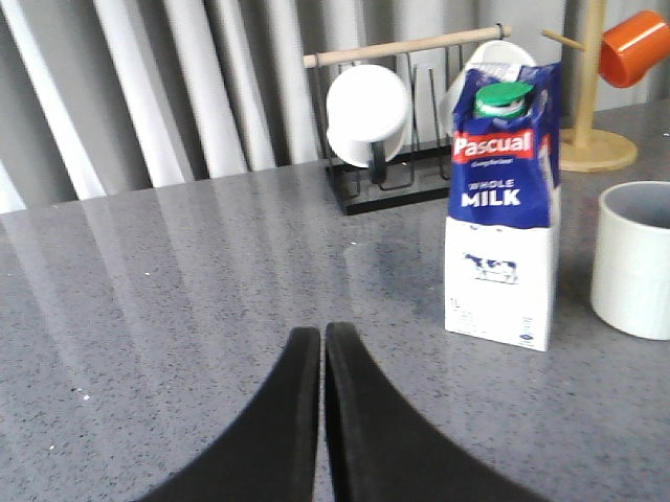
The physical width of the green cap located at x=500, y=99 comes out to 2.9 centimeters.
